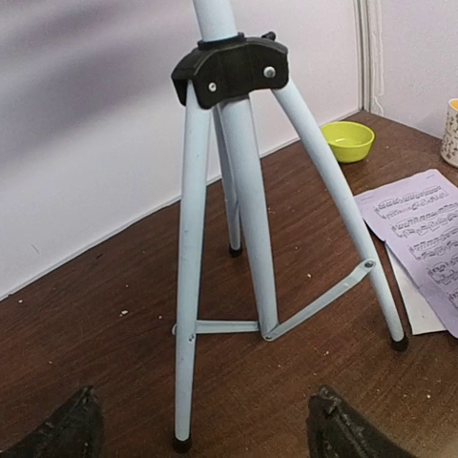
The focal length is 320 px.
The gripper is lined up with the tripod leg located at x=287, y=95 once it moves 4.3 centimetres to the right and 9.2 centimetres up.
In the gripper's forward direction, the gap from the tips to the tripod leg located at x=287, y=95 measures 11.0 centimetres.
